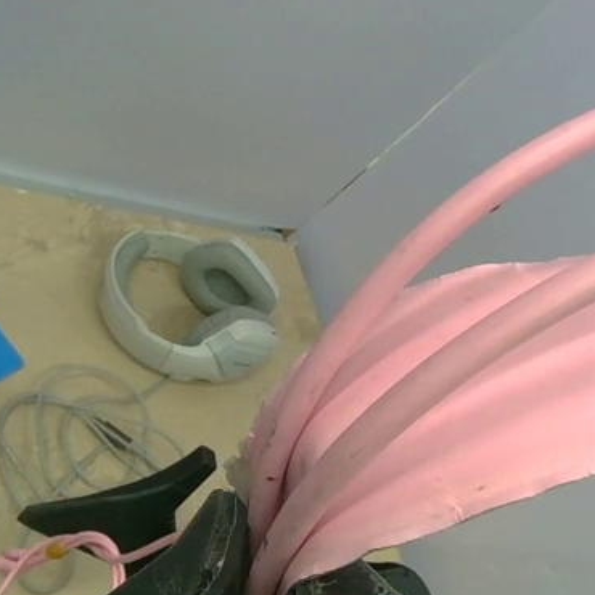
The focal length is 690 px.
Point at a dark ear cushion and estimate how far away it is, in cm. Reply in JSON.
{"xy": [222, 277], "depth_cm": 81.0}
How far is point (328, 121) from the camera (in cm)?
84.6
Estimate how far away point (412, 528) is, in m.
0.091
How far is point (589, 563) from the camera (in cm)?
74.5
